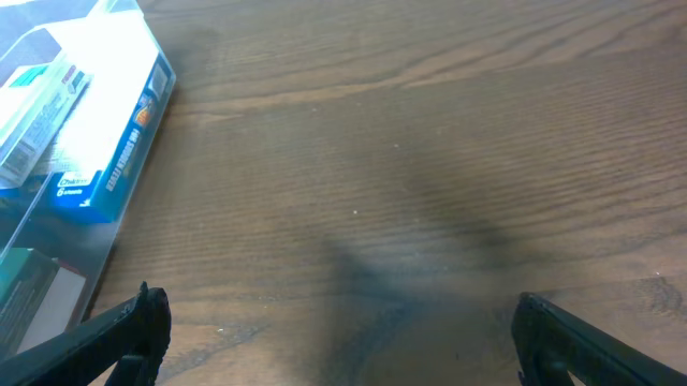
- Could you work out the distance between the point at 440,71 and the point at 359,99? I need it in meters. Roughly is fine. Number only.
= 0.07
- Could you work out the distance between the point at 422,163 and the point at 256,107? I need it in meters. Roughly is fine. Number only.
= 0.16
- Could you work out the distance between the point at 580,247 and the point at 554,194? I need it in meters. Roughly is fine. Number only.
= 0.04
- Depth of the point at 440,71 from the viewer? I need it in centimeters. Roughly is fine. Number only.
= 30
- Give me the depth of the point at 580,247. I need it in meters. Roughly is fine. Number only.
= 0.20
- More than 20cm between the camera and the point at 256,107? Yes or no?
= Yes
